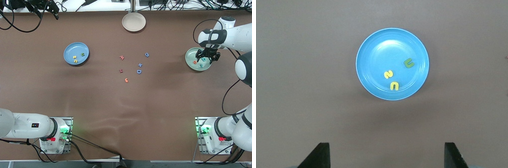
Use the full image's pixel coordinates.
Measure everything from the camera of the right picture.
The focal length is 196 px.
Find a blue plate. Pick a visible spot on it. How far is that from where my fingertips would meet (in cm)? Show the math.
Where the fingertips would meet: at (387, 146), depth: about 16.4 cm
Blue plate: at (378, 50), depth: about 53.9 cm
Forward = object depth - fingertip depth = 53.9 - 16.4 = 37.5 cm
Right of the fingertips: about -4.9 cm
Down from the fingertips: about -12.5 cm
Distance = sqrt(forward^2 + right^2 + down^2) = sqrt(37.5^2 + (-4.9)^2 + (-12.5)^2) = 39.8 cm
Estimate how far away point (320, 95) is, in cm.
55.7
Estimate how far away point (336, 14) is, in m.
0.527
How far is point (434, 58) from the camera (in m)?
0.555
